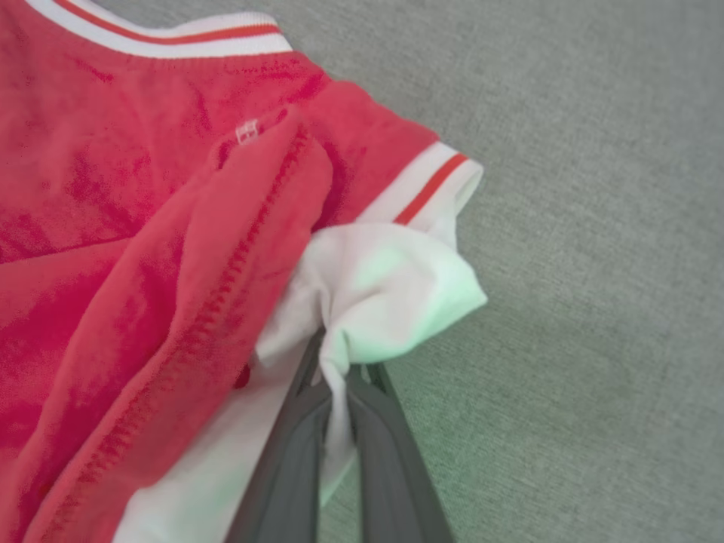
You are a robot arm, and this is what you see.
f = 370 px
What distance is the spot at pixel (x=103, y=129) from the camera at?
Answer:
The spot at pixel (x=103, y=129) sits about 12.1 centimetres away.
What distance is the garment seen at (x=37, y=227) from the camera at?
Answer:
The garment seen at (x=37, y=227) sits about 11.3 centimetres away.
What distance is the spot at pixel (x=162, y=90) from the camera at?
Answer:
The spot at pixel (x=162, y=90) sits about 12.3 centimetres away.
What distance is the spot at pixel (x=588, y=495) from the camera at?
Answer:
The spot at pixel (x=588, y=495) sits about 14.0 centimetres away.
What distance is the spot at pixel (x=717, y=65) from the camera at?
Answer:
The spot at pixel (x=717, y=65) sits about 17.1 centimetres away.
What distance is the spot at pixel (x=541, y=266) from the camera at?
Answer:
The spot at pixel (x=541, y=266) sits about 14.4 centimetres away.
